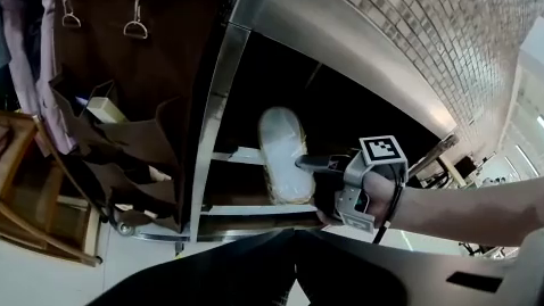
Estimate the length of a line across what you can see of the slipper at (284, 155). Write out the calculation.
Actual size ≈ 9.1 cm
Edges: (262, 160), (306, 151)
Size in pixels = √((306 − 262)² + (160 − 151)²) = 45 px
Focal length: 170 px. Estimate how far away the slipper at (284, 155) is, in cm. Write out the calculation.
Distance = focal length × actual size ÷ size in pixels = 170 × 9.1 ÷ 45 = 34.4 cm
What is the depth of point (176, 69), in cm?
18.5
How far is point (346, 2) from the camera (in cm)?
15.5
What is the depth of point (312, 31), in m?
0.173
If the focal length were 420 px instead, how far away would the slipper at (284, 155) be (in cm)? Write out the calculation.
Distance = focal length × actual size ÷ size in pixels = 420 × 9.1 ÷ 45 = 84.9 cm
